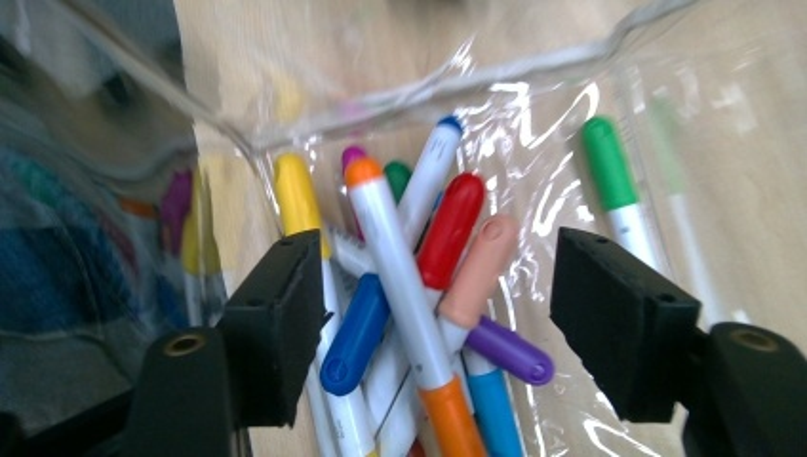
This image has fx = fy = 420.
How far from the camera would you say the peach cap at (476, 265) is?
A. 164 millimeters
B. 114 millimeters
A.
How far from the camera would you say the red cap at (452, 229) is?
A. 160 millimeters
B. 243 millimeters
A.
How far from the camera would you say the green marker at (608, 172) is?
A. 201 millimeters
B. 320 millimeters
A.
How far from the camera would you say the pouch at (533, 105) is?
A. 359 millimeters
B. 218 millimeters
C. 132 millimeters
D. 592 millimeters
B.
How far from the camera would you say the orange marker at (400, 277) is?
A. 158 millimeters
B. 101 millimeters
A.
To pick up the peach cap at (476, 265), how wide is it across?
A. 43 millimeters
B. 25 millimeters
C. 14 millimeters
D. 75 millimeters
C.
